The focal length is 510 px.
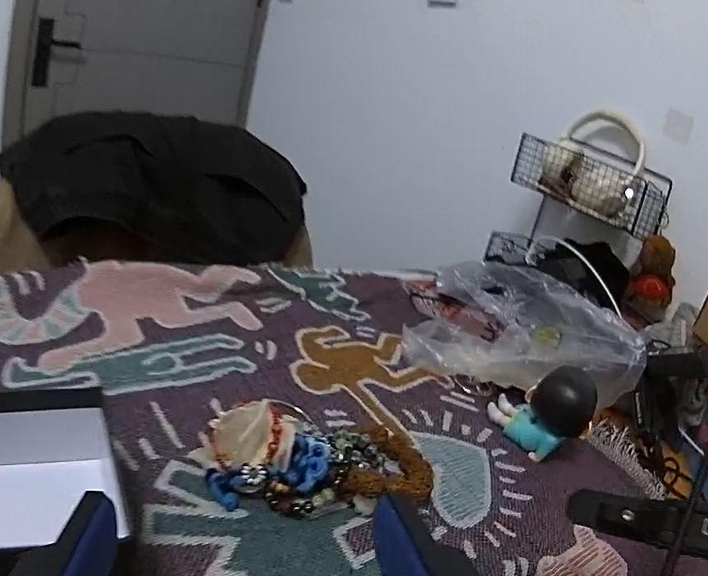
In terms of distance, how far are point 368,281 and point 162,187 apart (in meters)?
0.334

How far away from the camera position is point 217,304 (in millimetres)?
541

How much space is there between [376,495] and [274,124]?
1.603 m

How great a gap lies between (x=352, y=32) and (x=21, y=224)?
1.155 m

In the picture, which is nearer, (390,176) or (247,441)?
(247,441)

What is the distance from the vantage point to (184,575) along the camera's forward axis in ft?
0.753

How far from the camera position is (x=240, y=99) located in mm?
1811

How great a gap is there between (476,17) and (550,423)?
1010mm

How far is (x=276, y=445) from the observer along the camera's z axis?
1.037 ft

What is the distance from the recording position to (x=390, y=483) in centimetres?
30.9

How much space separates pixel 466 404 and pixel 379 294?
224 millimetres

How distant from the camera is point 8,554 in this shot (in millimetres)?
149

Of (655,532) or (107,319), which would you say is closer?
(655,532)

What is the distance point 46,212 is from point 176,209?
0.670 ft

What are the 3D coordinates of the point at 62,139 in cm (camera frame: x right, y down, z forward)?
(-40.7, -23.4, 62.9)

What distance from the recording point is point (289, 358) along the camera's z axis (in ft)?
1.568

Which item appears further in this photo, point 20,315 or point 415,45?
point 415,45

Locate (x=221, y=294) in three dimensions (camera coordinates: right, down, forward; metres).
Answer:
(-0.149, 0.006, 0.557)

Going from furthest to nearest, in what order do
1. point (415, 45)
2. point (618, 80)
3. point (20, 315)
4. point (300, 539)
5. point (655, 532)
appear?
1. point (415, 45)
2. point (618, 80)
3. point (20, 315)
4. point (300, 539)
5. point (655, 532)

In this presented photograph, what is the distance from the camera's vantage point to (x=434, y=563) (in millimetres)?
88

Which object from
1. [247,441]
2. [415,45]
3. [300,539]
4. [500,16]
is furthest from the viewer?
[415,45]

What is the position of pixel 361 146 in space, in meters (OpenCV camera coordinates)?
(0.033, -0.402, 1.405)

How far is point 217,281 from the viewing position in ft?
1.830
